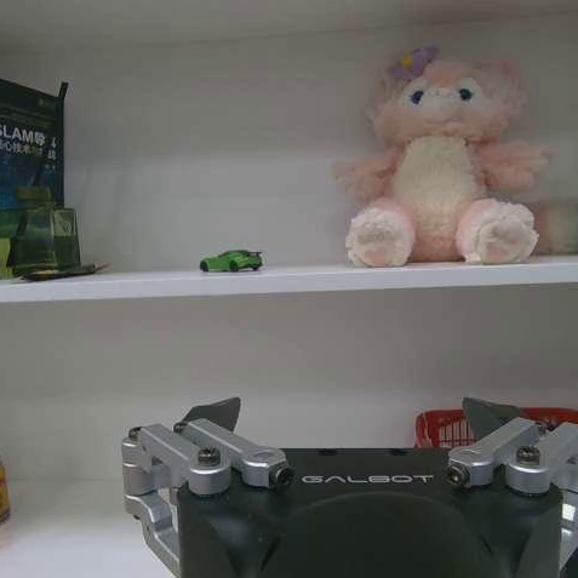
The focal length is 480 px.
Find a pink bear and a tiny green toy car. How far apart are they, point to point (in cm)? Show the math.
Pink bear: pixel (440, 115), depth ≈ 55.5 cm
Tiny green toy car: pixel (233, 261), depth ≈ 53.5 cm
Difference in the image plane ≈ 29.4 cm
Depth difference = 55.5 − 53.5 = 2.0 cm
Total distance = √(difference in the image plane² + depth difference²) = √(29.4² + 2.0²) = 29.5 cm
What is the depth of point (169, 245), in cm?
71.8
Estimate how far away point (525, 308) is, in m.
0.692
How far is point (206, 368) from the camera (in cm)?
73.7
